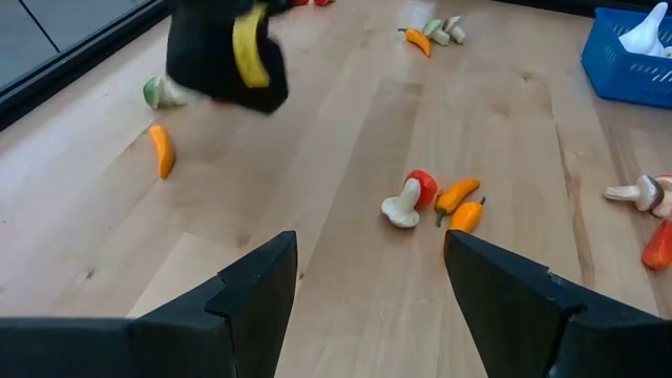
is the red pepper @ (x=656, y=255) on the gripper's right side
Return JSON. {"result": true}
Distance from the jaw tips to the red pepper @ (x=656, y=255) along the approach axis? (Unit: centimetres) Return JSON. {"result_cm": 11.8}
